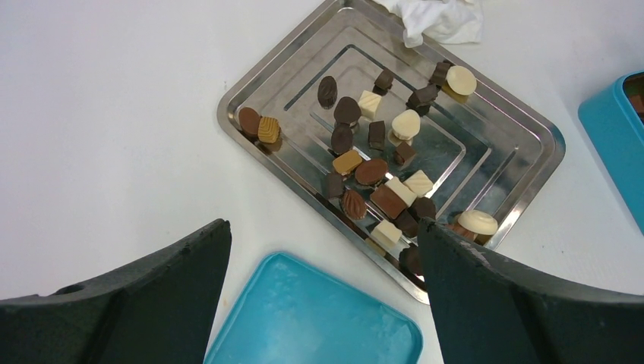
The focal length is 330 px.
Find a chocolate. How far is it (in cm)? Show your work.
Pixel: (327, 89)
Edges: (327, 76), (327, 108)
Size in the image = 108 − 76 = 32 px
Real size ≈ 4.0 cm
Distance from the camera = focal length × real size ÷ size in the image = 330 × 4.0 ÷ 32 = 41.2 cm
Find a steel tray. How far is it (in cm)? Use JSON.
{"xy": [488, 145], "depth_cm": 38.2}
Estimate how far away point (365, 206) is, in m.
0.356
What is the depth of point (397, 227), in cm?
34.6
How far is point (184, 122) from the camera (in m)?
0.405
